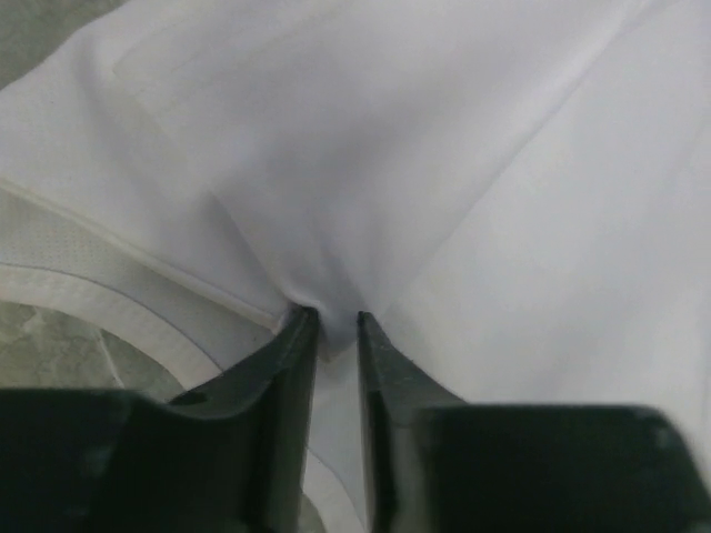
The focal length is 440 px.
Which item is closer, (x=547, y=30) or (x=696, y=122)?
(x=547, y=30)

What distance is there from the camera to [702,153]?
18.5cm

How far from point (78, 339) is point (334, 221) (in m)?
0.09

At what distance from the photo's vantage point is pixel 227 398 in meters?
0.07

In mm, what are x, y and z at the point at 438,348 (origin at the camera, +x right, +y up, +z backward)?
(34, -31, -173)

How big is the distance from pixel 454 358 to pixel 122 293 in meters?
0.12

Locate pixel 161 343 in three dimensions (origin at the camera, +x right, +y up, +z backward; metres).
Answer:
(-0.064, -0.025, -0.143)

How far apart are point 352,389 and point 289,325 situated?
0.06 m

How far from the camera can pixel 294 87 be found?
5.22 inches

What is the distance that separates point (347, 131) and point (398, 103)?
1.9 centimetres

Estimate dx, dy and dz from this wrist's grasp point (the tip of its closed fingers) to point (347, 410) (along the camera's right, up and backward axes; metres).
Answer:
(0.003, -0.037, -0.019)

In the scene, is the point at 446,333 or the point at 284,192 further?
the point at 446,333

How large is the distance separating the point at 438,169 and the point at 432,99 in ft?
0.07

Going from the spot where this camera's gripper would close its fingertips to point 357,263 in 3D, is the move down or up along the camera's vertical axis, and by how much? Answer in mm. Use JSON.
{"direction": "up", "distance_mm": 20}

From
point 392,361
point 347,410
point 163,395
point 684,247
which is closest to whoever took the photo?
point 392,361

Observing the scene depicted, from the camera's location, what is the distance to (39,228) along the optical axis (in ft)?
0.41

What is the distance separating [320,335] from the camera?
153 mm

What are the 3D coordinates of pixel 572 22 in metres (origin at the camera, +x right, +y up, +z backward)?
(0.077, 0.087, -0.152)

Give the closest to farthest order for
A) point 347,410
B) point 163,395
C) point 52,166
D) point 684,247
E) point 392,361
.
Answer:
1. point 392,361
2. point 52,166
3. point 163,395
4. point 347,410
5. point 684,247

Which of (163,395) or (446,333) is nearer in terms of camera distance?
(163,395)

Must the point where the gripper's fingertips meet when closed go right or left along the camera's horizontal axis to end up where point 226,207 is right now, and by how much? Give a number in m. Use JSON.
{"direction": "left", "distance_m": 0.034}

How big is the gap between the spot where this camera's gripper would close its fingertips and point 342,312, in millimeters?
4

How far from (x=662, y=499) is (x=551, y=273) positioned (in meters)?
0.16

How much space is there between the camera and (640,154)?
0.579 ft

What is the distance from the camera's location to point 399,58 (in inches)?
5.43

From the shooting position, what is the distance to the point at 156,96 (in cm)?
12.3

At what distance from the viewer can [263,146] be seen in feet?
0.44
